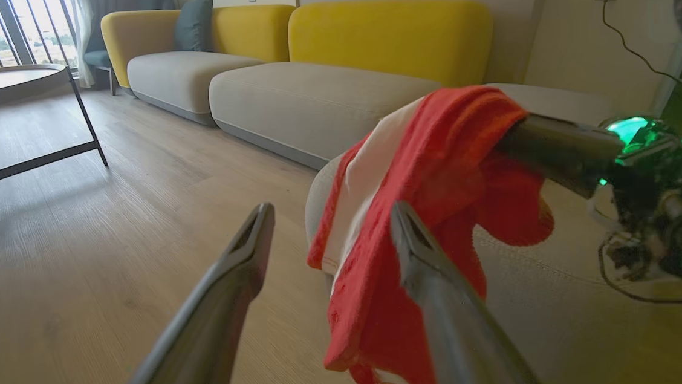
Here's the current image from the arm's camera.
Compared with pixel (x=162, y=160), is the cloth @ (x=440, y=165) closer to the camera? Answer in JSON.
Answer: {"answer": true}
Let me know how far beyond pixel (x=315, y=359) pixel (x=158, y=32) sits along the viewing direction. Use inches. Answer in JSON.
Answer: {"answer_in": 60.4}
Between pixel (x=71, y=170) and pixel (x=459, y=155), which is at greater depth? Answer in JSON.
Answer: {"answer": "pixel (x=71, y=170)"}
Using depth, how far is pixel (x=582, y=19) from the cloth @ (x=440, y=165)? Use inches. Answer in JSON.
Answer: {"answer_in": 63.6}
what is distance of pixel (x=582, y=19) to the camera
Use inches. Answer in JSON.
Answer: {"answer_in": 46.3}
